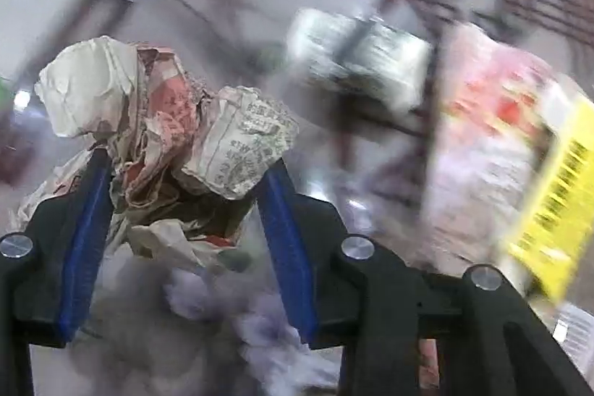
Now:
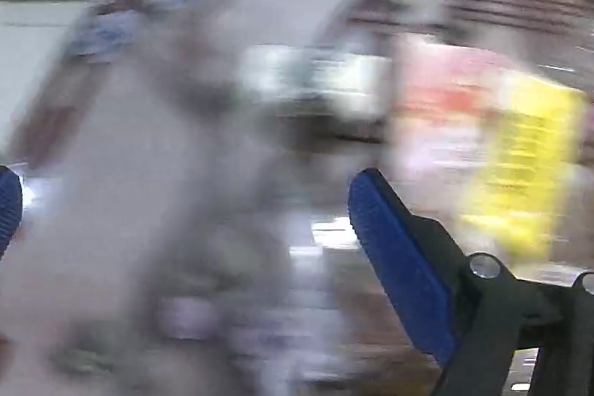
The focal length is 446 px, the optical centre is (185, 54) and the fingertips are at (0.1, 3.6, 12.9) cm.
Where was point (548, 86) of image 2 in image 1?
[590, 109]
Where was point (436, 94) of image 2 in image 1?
[485, 96]
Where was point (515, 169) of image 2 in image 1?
[549, 198]
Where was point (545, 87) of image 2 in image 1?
[587, 110]
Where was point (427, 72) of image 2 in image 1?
[478, 70]
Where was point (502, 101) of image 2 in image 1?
[546, 117]
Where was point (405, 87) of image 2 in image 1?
[456, 82]
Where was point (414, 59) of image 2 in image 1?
[467, 53]
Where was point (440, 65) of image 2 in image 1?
[492, 65]
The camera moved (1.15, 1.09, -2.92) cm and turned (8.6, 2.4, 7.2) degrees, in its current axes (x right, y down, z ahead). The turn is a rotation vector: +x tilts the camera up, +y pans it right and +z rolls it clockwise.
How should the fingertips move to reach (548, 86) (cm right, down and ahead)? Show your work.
In image 1: (590, 109)
Lens distortion: too large to triangulate
Estimated depth ≈ 19.8 cm
Right of the camera ≈ 21.4 cm
Down from the camera ≈ 1.9 cm
From the fingertips = (right, down, depth) − fingertips = (21.4, 1.9, 19.8) − (0.1, 3.6, 12.9) = (21.3, -1.7, 6.9) cm
Between the fingers? no
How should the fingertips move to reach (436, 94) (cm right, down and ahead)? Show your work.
In image 1: (485, 96)
Lens distortion: too large to triangulate
Estimated depth ≈ 26.2 cm
Right of the camera ≈ 16.7 cm
Down from the camera ≈ 2.7 cm
From the fingertips = (right, down, depth) − fingertips = (16.7, 2.7, 26.2) − (0.1, 3.6, 12.9) = (16.6, -0.9, 13.3) cm
Between the fingers? no
